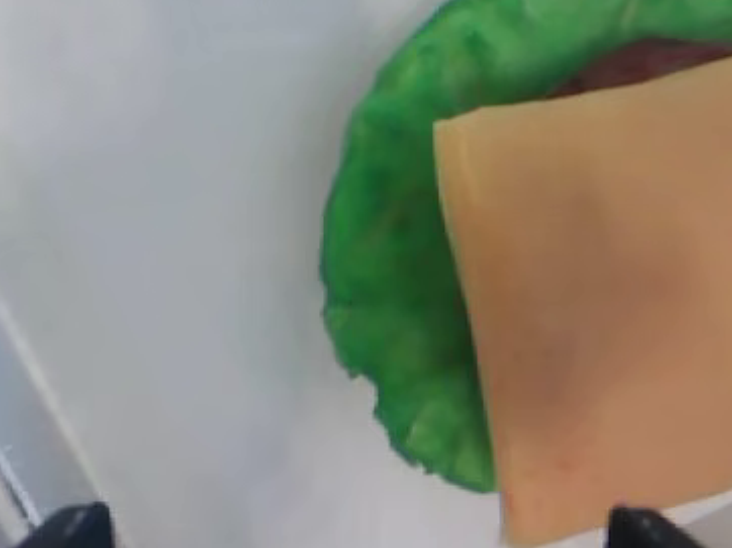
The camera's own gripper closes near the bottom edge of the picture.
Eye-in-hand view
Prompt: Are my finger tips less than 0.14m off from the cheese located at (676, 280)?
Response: yes

